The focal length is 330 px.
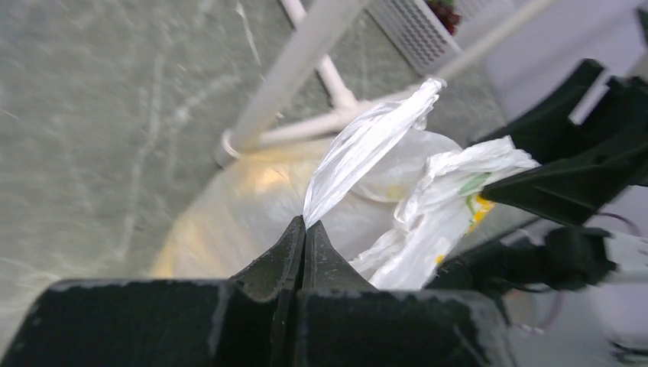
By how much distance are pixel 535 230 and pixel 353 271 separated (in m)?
0.72

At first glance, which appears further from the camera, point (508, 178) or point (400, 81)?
point (400, 81)

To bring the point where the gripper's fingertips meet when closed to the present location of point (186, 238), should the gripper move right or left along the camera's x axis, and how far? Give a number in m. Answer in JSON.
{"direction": "left", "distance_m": 0.096}

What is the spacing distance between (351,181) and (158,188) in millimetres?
262

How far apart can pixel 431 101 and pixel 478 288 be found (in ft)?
1.53

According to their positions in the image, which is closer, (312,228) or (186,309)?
(186,309)

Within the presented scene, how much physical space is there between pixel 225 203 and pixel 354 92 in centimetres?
32.1

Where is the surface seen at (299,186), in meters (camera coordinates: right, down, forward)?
(-0.021, 0.001, 0.284)

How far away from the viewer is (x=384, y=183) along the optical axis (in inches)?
8.87

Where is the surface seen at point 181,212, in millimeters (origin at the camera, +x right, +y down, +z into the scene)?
(-143, 27, 332)

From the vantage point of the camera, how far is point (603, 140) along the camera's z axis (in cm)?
25.6

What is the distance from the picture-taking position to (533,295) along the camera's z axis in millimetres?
589

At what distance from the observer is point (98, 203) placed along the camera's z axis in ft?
0.98

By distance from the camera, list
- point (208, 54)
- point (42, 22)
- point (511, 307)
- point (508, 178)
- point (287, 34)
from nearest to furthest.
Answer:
point (508, 178) → point (42, 22) → point (208, 54) → point (287, 34) → point (511, 307)

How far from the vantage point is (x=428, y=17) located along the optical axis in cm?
51.1

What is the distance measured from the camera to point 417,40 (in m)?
0.57

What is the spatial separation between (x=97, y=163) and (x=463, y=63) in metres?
0.50

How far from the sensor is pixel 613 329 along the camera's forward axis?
2.285 ft

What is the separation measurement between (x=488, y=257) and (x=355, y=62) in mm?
389

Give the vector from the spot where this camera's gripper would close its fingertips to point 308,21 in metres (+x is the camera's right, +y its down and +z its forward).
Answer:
(-0.003, -0.115, 0.045)

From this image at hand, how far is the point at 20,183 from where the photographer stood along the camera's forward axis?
273mm

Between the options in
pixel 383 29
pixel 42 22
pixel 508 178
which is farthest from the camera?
pixel 383 29

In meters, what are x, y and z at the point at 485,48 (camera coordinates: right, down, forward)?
(0.238, -0.201, 0.479)

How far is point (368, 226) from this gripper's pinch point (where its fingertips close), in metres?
0.08

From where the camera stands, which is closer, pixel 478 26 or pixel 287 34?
pixel 287 34

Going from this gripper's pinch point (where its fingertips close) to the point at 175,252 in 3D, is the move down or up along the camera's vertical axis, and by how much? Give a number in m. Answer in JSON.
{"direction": "down", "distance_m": 0.032}

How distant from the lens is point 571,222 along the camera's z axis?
0.27m
